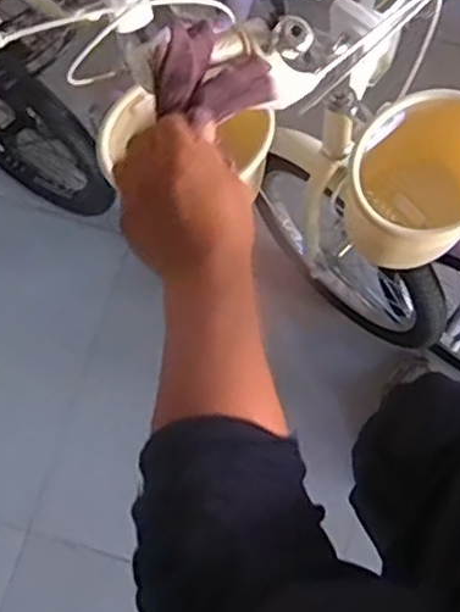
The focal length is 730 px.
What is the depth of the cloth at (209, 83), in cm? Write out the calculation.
Opposite edges: (152, 73), (270, 73)
True span ~ 9.6 cm
Span in pixels = 270 - 152 = 118 px
Depth = focal length * true span / span in pixels = 730 * 9.6 / 118 = 59.4 cm
